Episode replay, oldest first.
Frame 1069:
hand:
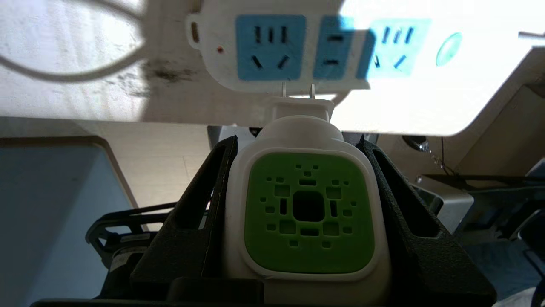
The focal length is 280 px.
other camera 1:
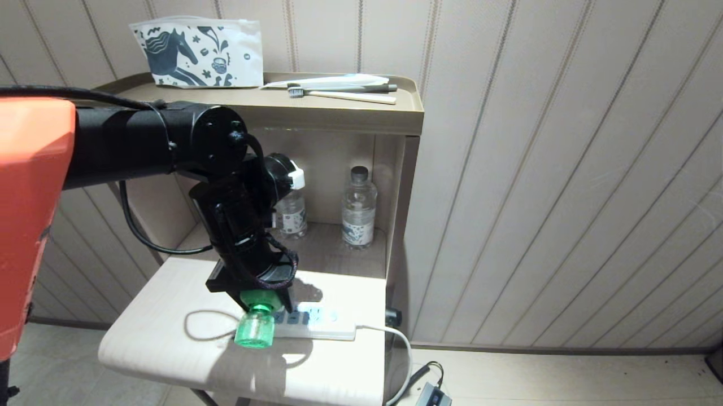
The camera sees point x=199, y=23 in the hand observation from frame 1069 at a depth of 14.9 cm.
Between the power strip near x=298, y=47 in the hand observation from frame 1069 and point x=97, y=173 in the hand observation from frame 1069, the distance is 124.8 cm.
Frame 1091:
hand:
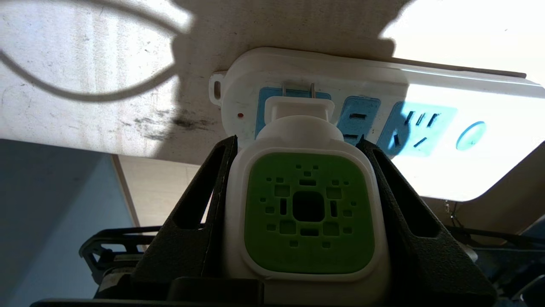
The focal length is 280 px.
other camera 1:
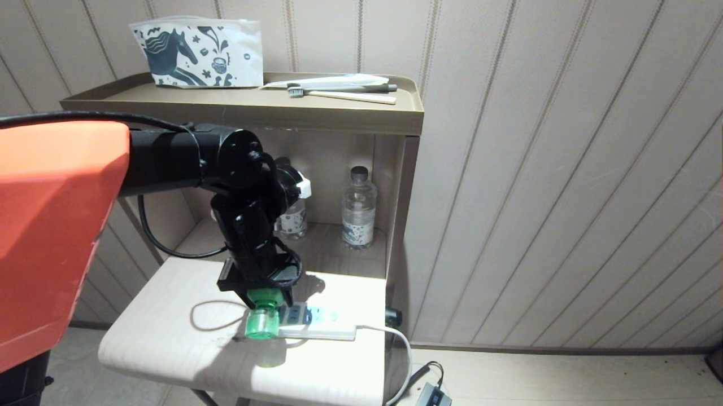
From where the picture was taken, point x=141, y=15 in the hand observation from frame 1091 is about 14.2 cm away.
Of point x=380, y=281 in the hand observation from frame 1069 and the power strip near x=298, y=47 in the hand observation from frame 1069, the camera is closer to point x=380, y=281 in the hand observation from frame 1069.
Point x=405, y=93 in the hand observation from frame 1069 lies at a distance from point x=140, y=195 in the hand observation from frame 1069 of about 147.4 cm.
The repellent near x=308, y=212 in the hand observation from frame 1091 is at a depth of 8.6 cm.
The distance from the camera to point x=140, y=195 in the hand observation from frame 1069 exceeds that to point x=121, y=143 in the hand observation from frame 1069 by 26.1 cm.
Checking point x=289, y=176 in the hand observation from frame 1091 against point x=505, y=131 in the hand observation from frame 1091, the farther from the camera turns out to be point x=505, y=131 in the hand observation from frame 1091.
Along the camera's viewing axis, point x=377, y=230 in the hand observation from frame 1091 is 8.0 cm out.
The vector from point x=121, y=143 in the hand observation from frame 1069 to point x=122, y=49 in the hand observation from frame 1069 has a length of 113.7 cm.
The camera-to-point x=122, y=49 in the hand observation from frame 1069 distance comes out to 17.2 cm.
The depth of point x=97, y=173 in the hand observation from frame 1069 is 114.7 cm.
